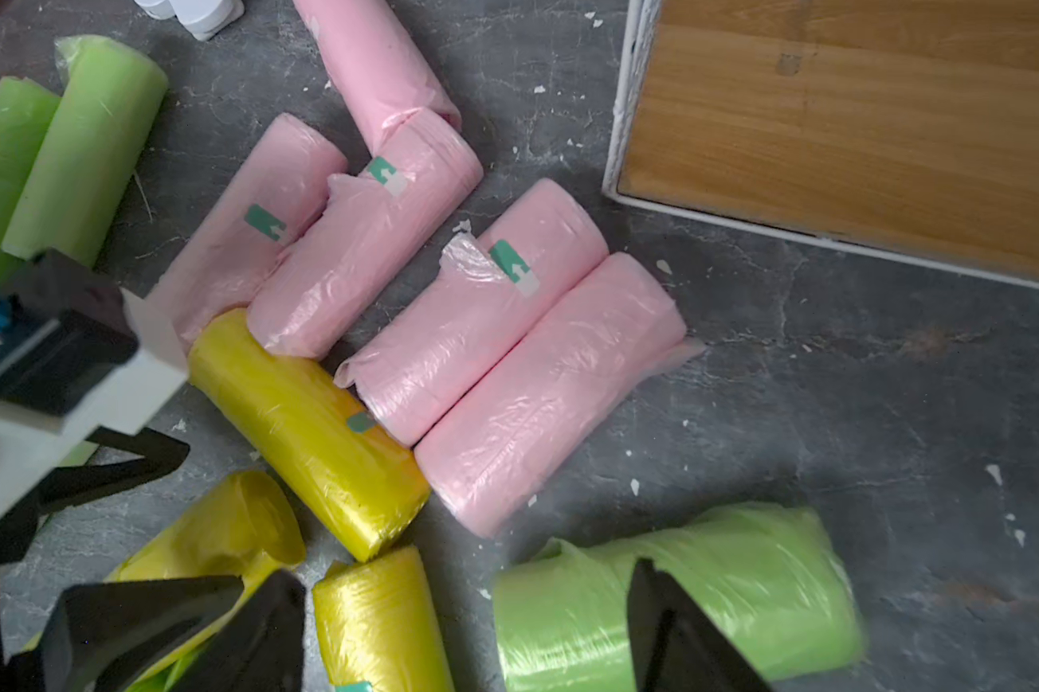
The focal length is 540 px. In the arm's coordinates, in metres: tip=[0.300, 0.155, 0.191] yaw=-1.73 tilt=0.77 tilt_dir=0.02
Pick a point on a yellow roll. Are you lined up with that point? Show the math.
Yellow roll: at (374, 611)
Going straight down, the gripper lands at: (541, 507)
Gap right in the image ~ -0.069 m
Gap up in the image ~ -0.036 m
Image right, in the arm's axes = (cos(yaw), sin(yaw)) = (cos(-1.73), sin(-1.73)) = (-0.159, -0.987)
Image up, in the arm's axes = (-sin(yaw), cos(yaw)) = (0.987, -0.159)
Move = gap right * image right + gap up * image up = -0.069 * (-0.159, -0.987) + (-0.036) * (0.987, -0.159) = (-0.025, 0.074) m
Target = tip + move = (0.300, 0.155) + (-0.025, 0.074) = (0.275, 0.229) m
Distance to move = sqrt((-0.025)**2 + 0.074**2) = 0.078 m
Lined up (within 0.02 m)? 0.078 >= 0.02, so no
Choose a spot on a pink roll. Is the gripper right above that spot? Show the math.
Pink roll: at (475, 312)
Going straight down, the gripper lands at: (541, 507)
Gap right in the image ~ -0.025 m
Gap up in the image ~ 0.080 m
Image right, in the arm's axes = (cos(yaw), sin(yaw)) = (cos(-1.73), sin(-1.73)) = (-0.159, -0.987)
Image up, in the arm's axes = (-sin(yaw), cos(yaw)) = (0.987, -0.159)
Move = gap right * image right + gap up * image up = -0.025 * (-0.159, -0.987) + 0.080 * (0.987, -0.159) = (0.083, 0.012) m
Target = tip + move = (0.300, 0.155) + (0.083, 0.012) = (0.383, 0.167) m
Distance to move = sqrt(0.083**2 + 0.012**2) = 0.084 m
Lined up (within 0.02 m)? 0.084 >= 0.02, so no
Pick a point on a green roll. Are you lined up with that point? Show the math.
Green roll: at (114, 96)
Going straight down, the gripper lands at: (541, 507)
Gap right in the image ~ -0.248 m
Gap up in the image ~ 0.215 m
Image right, in the arm's axes = (cos(yaw), sin(yaw)) = (cos(-1.73), sin(-1.73)) = (-0.159, -0.987)
Image up, in the arm's axes = (-sin(yaw), cos(yaw)) = (0.987, -0.159)
Move = gap right * image right + gap up * image up = -0.248 * (-0.159, -0.987) + 0.215 * (0.987, -0.159) = (0.252, 0.211) m
Target = tip + move = (0.300, 0.155) + (0.252, 0.211) = (0.552, 0.366) m
Distance to move = sqrt(0.252**2 + 0.211**2) = 0.329 m
Lined up (within 0.02 m)? 0.329 >= 0.02, so no
